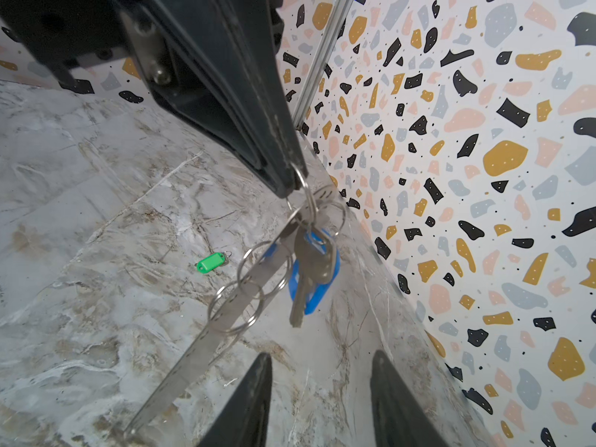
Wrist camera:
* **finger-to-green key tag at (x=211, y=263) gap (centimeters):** 38.0
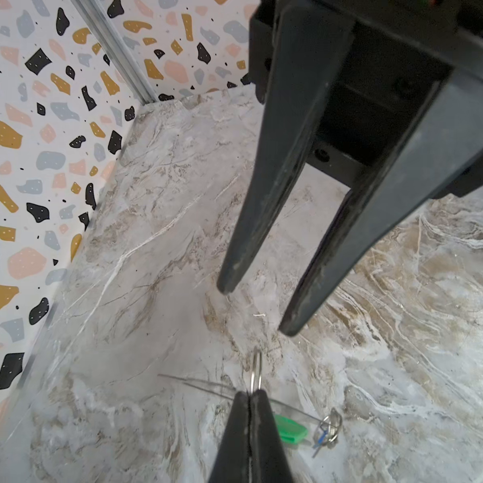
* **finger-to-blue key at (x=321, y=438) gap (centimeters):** 26.6
